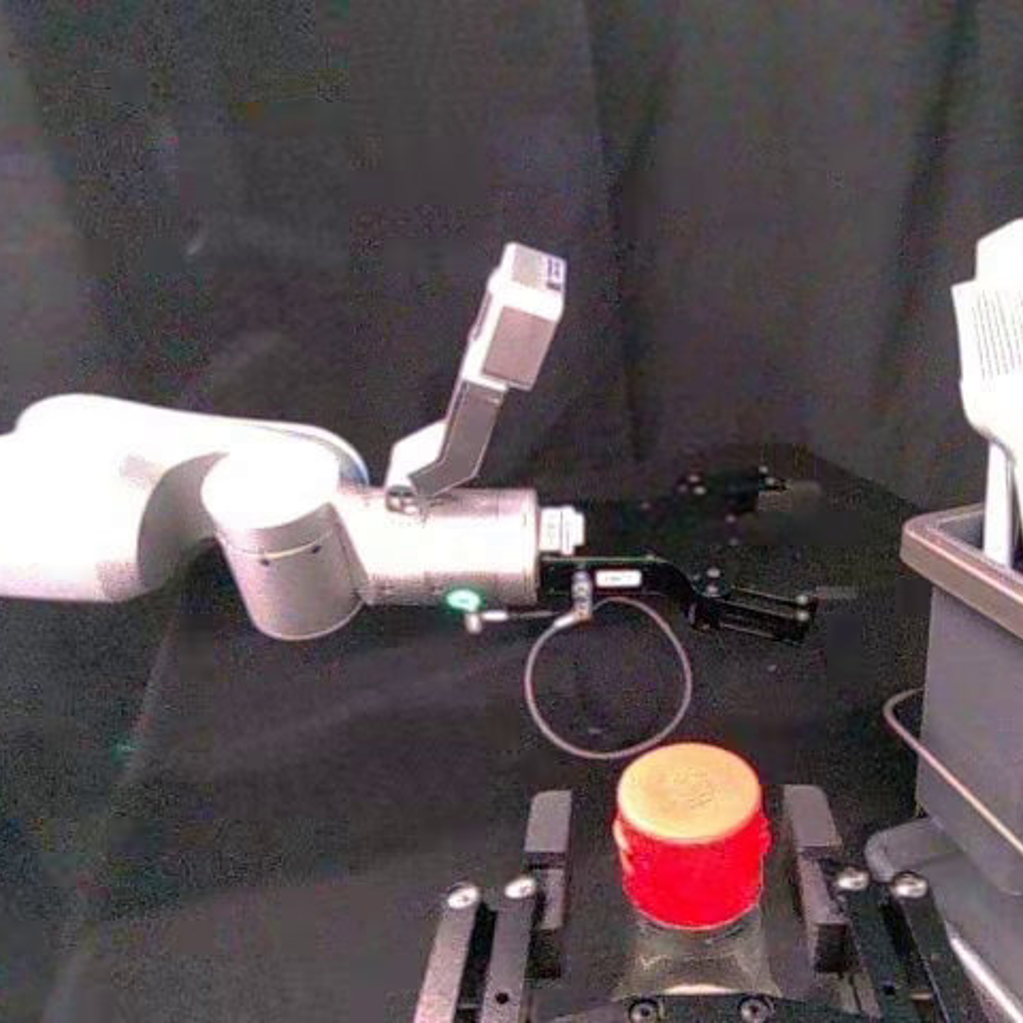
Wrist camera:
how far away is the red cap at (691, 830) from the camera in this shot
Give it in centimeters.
15.7 centimeters
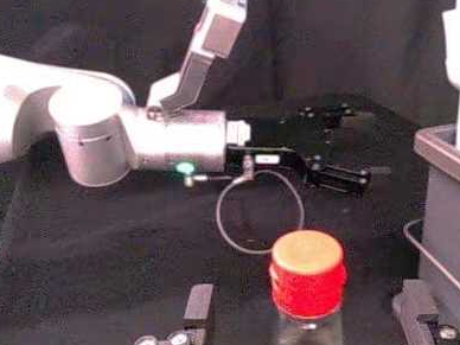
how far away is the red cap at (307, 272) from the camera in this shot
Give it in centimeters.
18.0 centimeters
